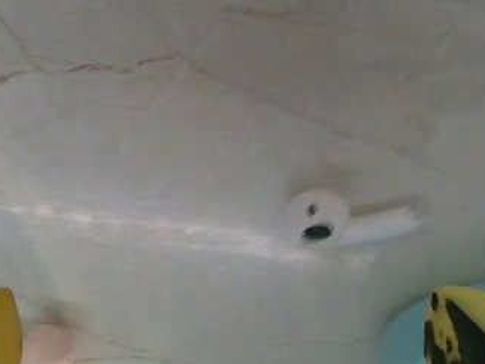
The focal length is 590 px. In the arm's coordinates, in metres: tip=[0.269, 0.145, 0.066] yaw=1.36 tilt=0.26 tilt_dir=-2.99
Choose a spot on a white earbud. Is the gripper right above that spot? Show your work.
White earbud: at (335, 218)
Going straight down, the gripper lands at: (241, 191)
Gap right in the image ≈ 0.024 m
Gap up in the image ≈ -0.007 m
Image right, in the arm's axes = (cos(yaw), sin(yaw)) = (cos(1.36), sin(1.36)) = (0.209, 0.978)
Image up, in the arm's axes = (-sin(yaw), cos(yaw)) = (-0.978, 0.209)
Move = gap right * image right + gap up * image up = 0.024 * (0.209, 0.978) + (-0.007) * (-0.978, 0.209) = (0.012, 0.022) m
New position = tip + move = (0.269, 0.145) + (0.012, 0.022) = (0.281, 0.167) m
Distance to move = sqrt(0.012^2 + 0.022^2) = 0.025 m
Lined up (within 0.02 m)? 0.025 >= 0.02, so no
